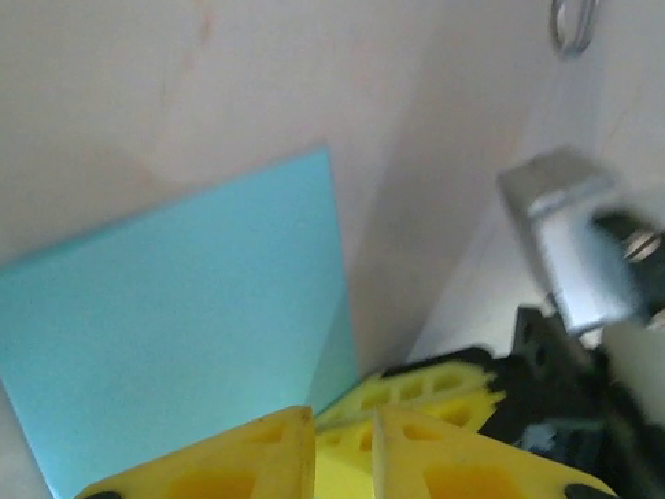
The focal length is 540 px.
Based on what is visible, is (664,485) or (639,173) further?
(639,173)

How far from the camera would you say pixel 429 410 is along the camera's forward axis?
6.37 inches

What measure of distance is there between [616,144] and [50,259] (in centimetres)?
35.5

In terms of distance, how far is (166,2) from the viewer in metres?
0.12

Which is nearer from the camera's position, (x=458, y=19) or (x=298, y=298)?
(x=298, y=298)

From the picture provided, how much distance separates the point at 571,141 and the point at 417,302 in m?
0.15

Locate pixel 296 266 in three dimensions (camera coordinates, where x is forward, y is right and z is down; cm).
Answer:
(16.0, -1.1, 0.5)

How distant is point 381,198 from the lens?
0.18m

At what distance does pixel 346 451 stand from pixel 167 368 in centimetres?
5.9

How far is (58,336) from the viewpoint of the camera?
0.11 m

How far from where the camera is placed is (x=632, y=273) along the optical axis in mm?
126

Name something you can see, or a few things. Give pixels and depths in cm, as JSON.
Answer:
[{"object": "paper", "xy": [170, 317], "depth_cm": 13.2}]

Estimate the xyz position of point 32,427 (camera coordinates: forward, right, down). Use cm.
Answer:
(11.3, -6.3, 3.7)

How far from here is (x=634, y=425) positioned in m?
0.15

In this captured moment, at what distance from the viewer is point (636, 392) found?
0.15 m

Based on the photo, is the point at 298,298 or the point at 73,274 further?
the point at 298,298

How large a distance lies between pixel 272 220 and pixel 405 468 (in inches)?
3.62

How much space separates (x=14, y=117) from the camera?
9.9 centimetres
